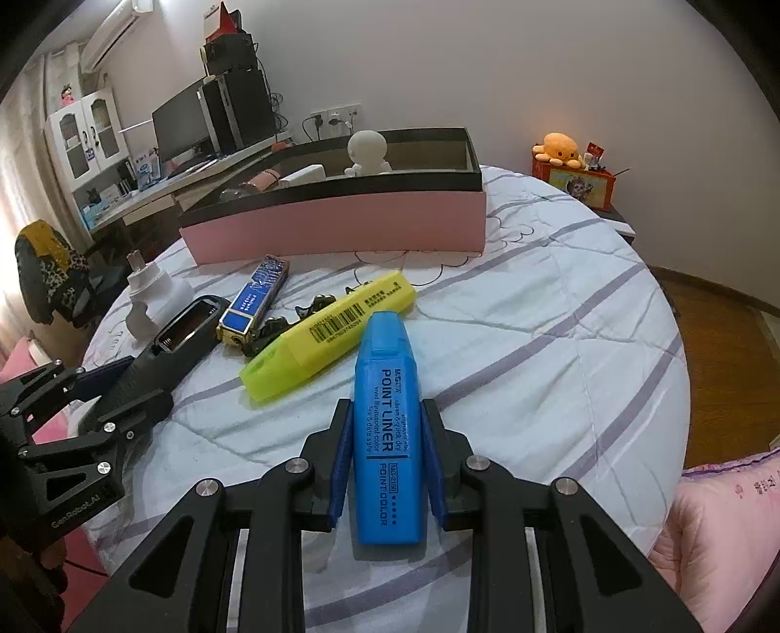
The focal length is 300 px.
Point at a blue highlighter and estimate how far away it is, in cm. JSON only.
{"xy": [385, 370], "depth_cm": 11.8}
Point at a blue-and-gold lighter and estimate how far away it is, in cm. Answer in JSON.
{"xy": [254, 297], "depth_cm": 18.4}
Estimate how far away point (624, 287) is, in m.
0.16
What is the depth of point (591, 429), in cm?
10.1
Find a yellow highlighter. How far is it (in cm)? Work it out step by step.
Position in the image: (332, 336)
Edge pixels: (311, 314), (342, 358)
Size in pixels = √((342 - 311)² + (358 - 314)²) = 54 px
Actual size ≈ 2.7 cm
Depth = focal length · actual size / size in pixels = 300 · 2.7 / 54 = 15.0 cm
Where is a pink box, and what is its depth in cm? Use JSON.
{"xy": [341, 224], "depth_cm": 21.2}
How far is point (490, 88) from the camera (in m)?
0.85
